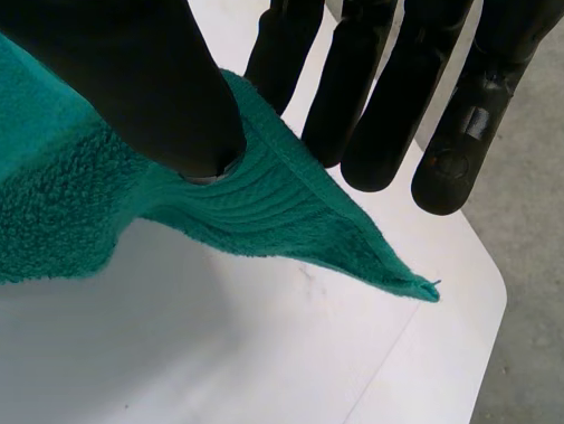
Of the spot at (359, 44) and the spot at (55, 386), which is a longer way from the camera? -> the spot at (55, 386)
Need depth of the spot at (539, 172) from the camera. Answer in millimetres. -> about 605 millimetres
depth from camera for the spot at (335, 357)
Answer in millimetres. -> about 378 millimetres
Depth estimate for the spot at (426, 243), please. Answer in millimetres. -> about 564 millimetres
